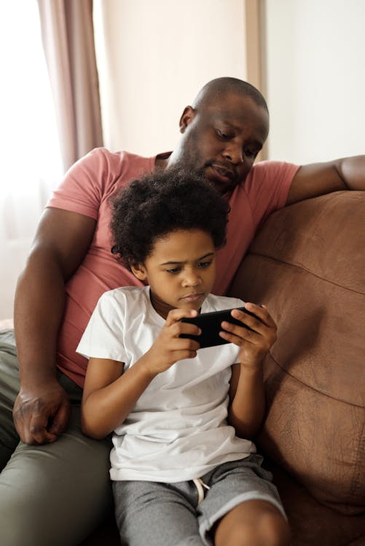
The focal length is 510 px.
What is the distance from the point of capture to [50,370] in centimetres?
129

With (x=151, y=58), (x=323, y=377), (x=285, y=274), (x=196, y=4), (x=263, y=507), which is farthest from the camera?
(x=151, y=58)

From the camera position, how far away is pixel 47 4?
305 centimetres

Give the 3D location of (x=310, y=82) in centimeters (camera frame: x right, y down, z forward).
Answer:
(48, -71, 191)

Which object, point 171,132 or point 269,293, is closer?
point 269,293

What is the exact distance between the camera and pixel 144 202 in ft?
3.90

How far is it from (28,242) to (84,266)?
6.01ft

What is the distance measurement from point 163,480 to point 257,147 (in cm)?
96

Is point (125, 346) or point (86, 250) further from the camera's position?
point (86, 250)

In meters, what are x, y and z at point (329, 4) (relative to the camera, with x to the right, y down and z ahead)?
(0.51, -0.93, 1.79)

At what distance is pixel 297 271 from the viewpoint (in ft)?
4.32

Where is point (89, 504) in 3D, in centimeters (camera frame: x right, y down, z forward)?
(-19, 48, 106)

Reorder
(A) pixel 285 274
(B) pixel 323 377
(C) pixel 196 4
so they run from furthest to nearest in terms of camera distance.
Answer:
(C) pixel 196 4 > (A) pixel 285 274 > (B) pixel 323 377

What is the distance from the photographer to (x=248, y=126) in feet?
4.79

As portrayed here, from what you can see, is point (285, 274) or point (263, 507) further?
point (285, 274)

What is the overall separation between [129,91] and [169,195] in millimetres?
2190

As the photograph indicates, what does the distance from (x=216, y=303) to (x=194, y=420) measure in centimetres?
29

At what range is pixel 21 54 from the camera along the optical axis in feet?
10.0

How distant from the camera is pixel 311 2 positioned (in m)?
1.85

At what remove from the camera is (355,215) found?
1.25 meters

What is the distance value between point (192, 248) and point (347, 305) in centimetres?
36

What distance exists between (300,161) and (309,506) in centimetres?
136

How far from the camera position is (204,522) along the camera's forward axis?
944mm
